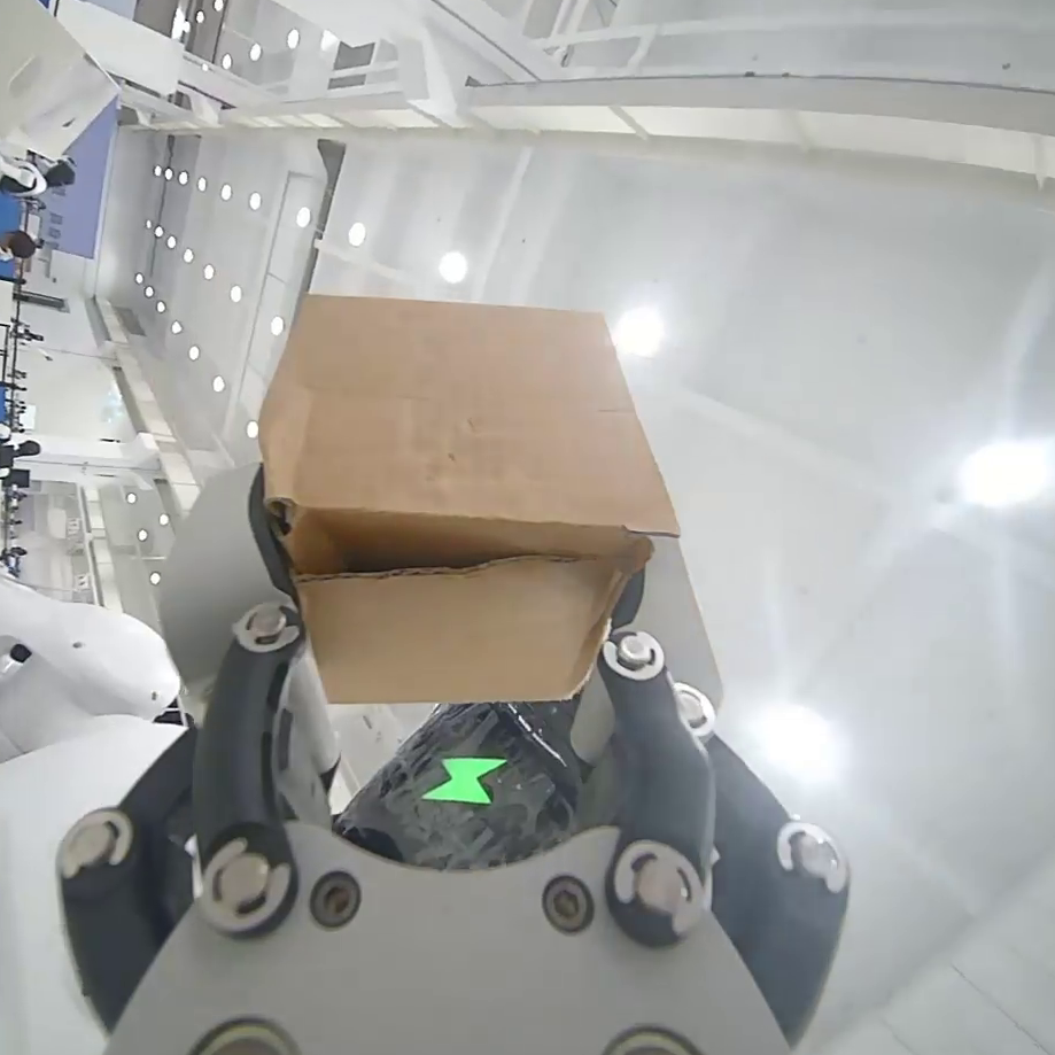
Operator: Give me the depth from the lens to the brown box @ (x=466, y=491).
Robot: 3.9 inches.
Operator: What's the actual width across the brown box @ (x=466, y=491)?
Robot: 2.9 inches.
